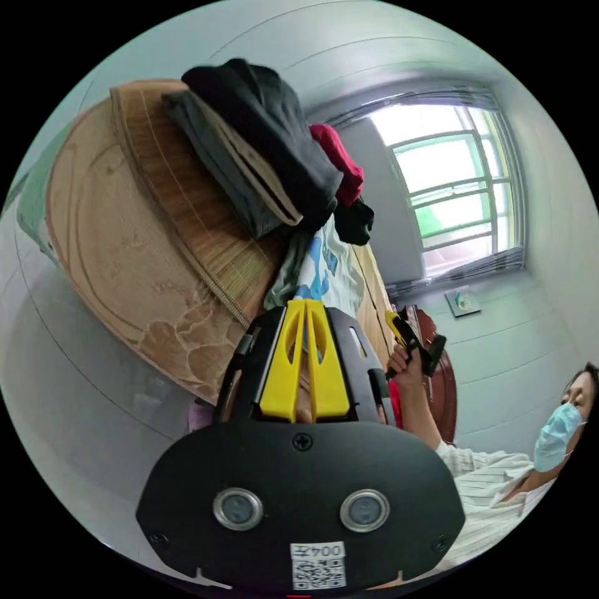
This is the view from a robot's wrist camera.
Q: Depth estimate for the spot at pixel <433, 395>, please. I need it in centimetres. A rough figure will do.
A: Around 166 centimetres
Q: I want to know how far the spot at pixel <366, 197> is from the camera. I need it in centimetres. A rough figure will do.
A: Around 220 centimetres
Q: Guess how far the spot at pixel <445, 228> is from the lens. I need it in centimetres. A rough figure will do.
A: Around 228 centimetres
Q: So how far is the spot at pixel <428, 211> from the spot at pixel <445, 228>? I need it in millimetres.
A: Around 467 millimetres
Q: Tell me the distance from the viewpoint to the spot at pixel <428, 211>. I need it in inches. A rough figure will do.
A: Around 87 inches
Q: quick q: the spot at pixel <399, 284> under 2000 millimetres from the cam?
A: No
